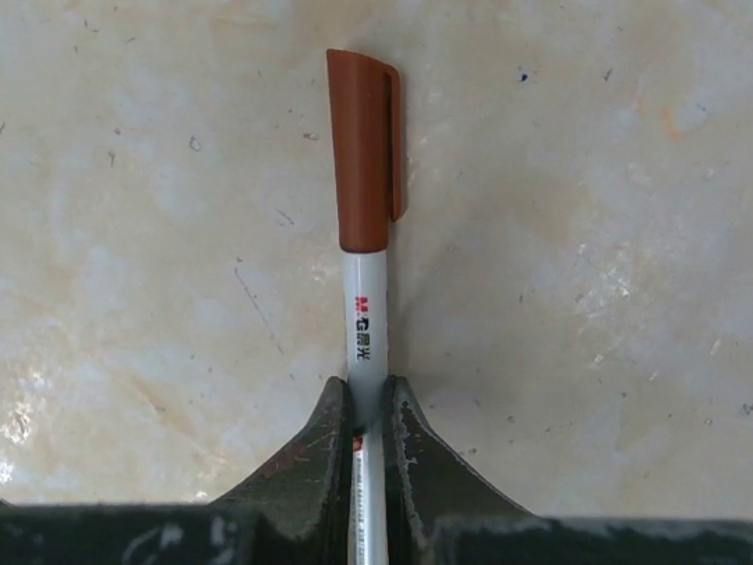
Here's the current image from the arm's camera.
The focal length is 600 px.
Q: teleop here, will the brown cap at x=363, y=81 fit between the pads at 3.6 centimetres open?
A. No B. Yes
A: B
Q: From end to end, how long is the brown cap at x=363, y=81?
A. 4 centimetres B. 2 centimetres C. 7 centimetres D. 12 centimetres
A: A
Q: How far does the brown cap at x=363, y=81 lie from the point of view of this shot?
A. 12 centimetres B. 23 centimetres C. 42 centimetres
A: A
